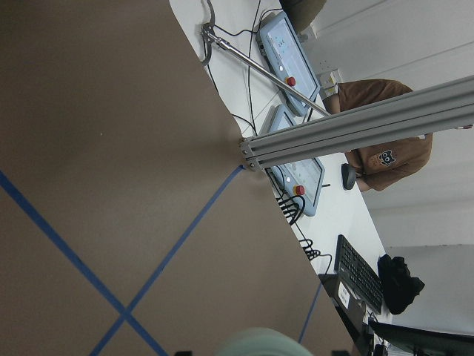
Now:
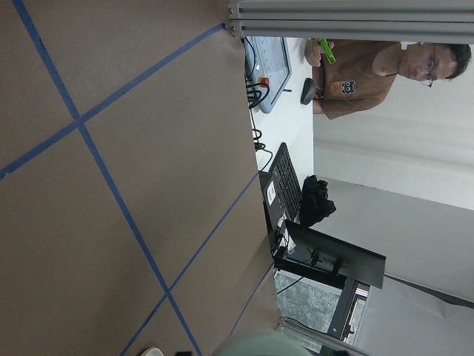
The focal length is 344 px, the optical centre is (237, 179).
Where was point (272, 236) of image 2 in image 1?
[360, 339]
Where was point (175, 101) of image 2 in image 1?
[214, 253]
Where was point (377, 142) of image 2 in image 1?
[443, 194]
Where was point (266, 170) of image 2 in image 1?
[331, 271]
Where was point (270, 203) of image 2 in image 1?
[347, 306]
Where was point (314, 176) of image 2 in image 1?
[387, 256]
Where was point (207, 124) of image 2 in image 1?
[252, 259]
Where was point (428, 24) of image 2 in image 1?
[435, 114]
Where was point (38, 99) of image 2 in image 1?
[84, 311]
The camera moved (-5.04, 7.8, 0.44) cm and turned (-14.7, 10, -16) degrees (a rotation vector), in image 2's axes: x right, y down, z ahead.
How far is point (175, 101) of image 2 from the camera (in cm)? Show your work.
In image 1: (214, 253)
Lens distortion: small
Corrected for the turn = (214, 253) rotated by (14.7, -10, 16) degrees = (146, 148)
Shift in y = 148 − 101 = 47 px
Pixels from centre = 148 − 179 = -31 px
Depth = (focal length × move down − pixels from centre × move ahead) ÷ shift = (344 × 7.8 − (-31) × 0.44) ÷ 47 = (2683.2 − (-13.64)) ÷ 47 = 2696.84 ÷ 47 = 57.4 cm
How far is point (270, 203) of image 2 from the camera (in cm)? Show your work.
In image 1: (347, 306)
Lens distortion: small
Corrected for the turn = (347, 306) rotated by (14.7, -10, 16) degrees = (256, 226)
Shift in y = 226 − 203 = 23 px
Pixels from centre = 226 − 179 = 47 px
Depth = (focal length × move down − pixels from centre × move ahead) ÷ shift = (344 × 7.8 − 47 × 0.44) ÷ 23 = (2683.2 − 20.68) ÷ 23 = 2662.52 ÷ 23 = 115.8 cm
